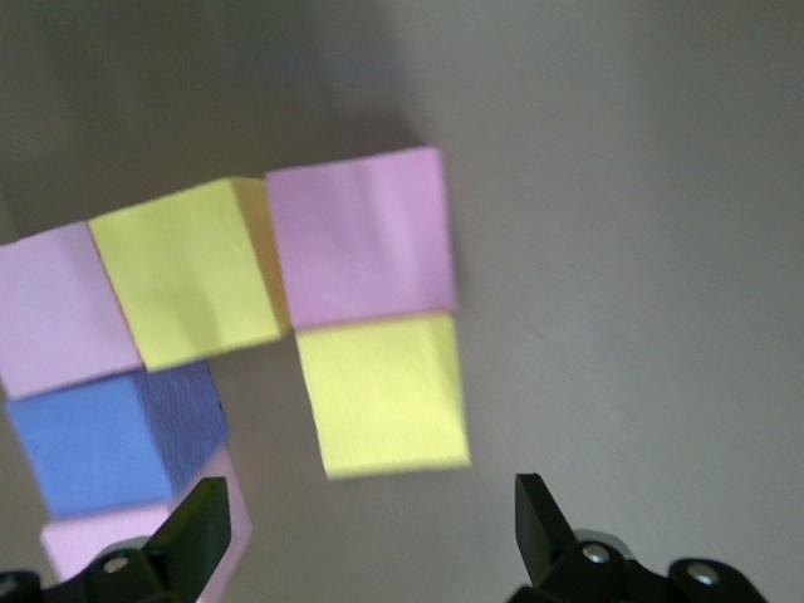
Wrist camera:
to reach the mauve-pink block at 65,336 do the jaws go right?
no
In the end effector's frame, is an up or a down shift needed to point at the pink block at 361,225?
It's up.
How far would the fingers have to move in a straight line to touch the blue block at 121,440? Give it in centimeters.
11.2cm from the fingertips.
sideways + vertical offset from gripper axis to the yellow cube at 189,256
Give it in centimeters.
Move 6.9cm left and 7.5cm up.
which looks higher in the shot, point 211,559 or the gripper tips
The gripper tips are higher in the shot.
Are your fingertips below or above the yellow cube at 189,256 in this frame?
In the frame, the fingertips are below the yellow cube at 189,256.
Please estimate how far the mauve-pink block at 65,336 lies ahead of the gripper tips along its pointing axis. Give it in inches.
1.2in forward.
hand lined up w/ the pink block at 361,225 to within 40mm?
no
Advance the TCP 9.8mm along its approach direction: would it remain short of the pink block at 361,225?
yes
